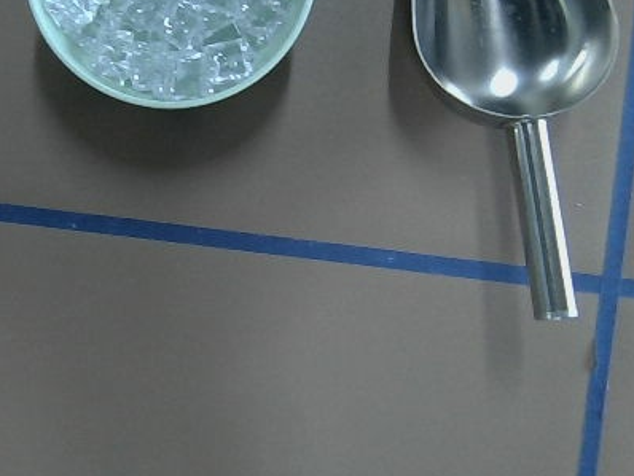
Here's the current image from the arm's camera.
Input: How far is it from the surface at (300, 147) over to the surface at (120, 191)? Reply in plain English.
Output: I'd say 99mm.
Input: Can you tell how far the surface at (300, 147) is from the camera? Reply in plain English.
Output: Approximately 395mm.
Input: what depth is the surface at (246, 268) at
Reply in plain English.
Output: Estimated at 393mm.
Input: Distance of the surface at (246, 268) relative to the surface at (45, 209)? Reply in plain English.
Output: Best guess: 112mm.
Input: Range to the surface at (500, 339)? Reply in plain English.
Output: That's 407mm.
